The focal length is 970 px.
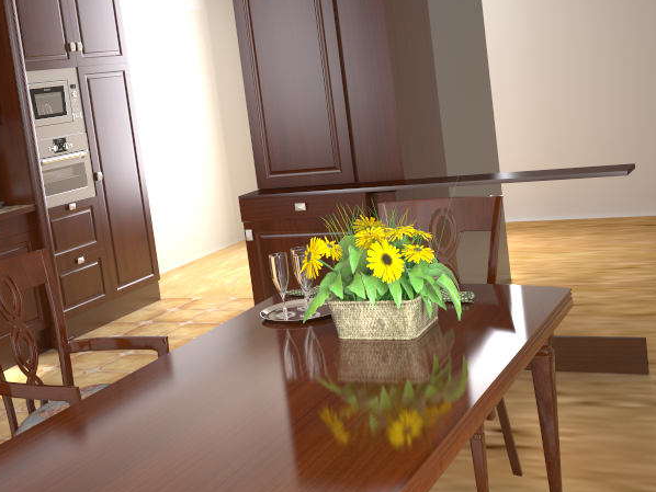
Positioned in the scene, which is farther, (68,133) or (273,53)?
(68,133)

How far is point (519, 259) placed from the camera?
6.21m

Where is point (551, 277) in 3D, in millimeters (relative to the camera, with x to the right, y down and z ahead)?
(1250, 174, 5630)

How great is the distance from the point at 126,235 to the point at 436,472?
184 inches

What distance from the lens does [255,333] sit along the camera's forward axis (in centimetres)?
217

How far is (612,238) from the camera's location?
21.3 ft

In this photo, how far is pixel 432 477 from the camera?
1406mm

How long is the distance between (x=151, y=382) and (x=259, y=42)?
279 cm

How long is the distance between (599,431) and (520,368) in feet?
5.61

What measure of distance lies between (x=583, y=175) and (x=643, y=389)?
32.3 inches

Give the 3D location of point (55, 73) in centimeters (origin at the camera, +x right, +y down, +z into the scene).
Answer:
(-154, -97, 532)

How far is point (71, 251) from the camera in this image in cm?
541

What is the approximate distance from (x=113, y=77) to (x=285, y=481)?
4787 millimetres

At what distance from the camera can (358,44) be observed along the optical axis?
4.23 m

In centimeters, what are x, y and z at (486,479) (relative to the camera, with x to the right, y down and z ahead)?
(36, 53, 228)

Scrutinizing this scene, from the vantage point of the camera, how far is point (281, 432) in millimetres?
1555

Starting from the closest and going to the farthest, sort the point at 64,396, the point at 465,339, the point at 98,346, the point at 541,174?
the point at 465,339 < the point at 64,396 < the point at 98,346 < the point at 541,174

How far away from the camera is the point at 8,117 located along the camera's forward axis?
5073 millimetres

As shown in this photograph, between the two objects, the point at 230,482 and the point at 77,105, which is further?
the point at 77,105

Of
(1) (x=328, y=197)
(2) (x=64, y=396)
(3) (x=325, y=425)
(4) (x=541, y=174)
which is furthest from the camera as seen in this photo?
(1) (x=328, y=197)

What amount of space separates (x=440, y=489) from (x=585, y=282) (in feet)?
8.67

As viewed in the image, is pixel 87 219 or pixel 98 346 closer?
pixel 98 346

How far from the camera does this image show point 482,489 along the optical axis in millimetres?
2278
